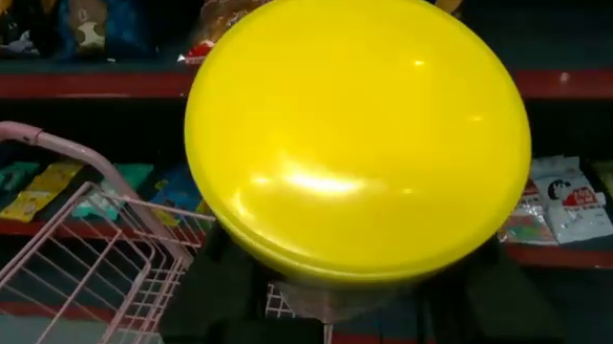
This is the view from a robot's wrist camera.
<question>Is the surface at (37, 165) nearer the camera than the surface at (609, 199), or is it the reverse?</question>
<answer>the surface at (609, 199)</answer>
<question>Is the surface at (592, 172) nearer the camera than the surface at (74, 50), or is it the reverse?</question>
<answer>the surface at (74, 50)</answer>
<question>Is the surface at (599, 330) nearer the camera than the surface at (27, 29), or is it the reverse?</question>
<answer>the surface at (27, 29)</answer>
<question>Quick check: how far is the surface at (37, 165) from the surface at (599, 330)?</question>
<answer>182.2cm</answer>
